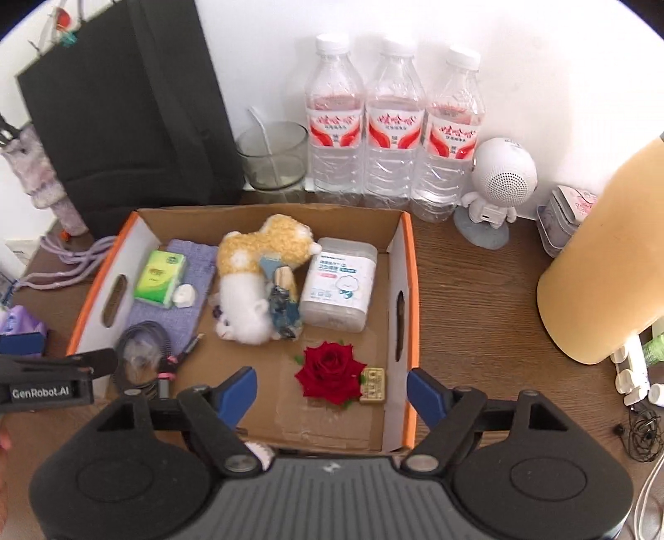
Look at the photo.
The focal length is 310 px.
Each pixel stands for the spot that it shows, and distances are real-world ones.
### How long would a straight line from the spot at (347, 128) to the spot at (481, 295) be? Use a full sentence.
As the crow flies, the spot at (347, 128) to the spot at (481, 295) is 9.1 inches.

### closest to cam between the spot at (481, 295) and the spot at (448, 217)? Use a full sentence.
Of the spot at (481, 295) and the spot at (448, 217), the lower depth value goes to the spot at (481, 295).

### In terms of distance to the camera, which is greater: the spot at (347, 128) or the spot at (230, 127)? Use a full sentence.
Of the pair the spot at (347, 128) and the spot at (230, 127), the one farther out is the spot at (230, 127).

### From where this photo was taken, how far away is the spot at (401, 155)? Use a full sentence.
The camera sees the spot at (401, 155) at a depth of 11.7 inches.

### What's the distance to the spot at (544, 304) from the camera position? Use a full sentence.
The camera is separated from the spot at (544, 304) by 11.6 inches.

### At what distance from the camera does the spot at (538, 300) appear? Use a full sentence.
The depth of the spot at (538, 300) is 12.1 inches.

